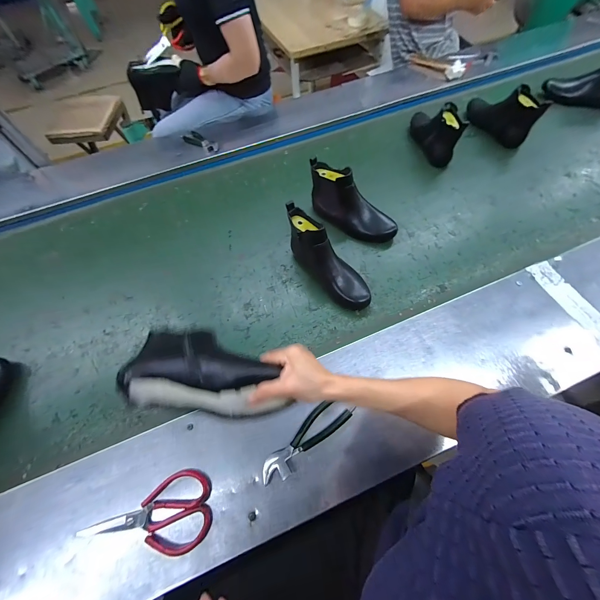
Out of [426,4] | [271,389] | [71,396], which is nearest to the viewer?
[271,389]

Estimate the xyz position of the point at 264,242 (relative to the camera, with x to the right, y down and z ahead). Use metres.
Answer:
(-0.098, -0.157, 0.711)

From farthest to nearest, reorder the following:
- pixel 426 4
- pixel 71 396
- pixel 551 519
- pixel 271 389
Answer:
1. pixel 426 4
2. pixel 71 396
3. pixel 271 389
4. pixel 551 519

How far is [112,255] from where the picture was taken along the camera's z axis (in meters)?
0.736

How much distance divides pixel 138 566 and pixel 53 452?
268mm

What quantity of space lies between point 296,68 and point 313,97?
0.507 m

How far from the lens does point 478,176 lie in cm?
79.1

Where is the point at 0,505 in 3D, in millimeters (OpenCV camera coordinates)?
(-514, 352, 446)

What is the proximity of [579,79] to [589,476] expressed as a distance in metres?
1.405

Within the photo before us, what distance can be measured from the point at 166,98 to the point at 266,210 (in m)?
0.717

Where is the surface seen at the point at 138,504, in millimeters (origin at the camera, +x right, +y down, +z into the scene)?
(-269, 339, 431)

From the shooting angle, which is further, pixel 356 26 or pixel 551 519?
pixel 356 26

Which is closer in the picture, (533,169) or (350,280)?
(350,280)

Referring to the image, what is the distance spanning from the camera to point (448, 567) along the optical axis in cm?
16.2

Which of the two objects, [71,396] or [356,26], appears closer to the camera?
[71,396]

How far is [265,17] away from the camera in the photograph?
5.006ft

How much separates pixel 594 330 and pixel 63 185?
165.9cm

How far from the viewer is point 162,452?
46.4cm

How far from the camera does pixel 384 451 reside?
17.83 inches

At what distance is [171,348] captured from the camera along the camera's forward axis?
39.0cm

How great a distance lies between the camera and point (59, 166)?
0.982 meters

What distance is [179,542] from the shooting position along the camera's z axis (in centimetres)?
39.9

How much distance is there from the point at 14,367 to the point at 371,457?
778mm
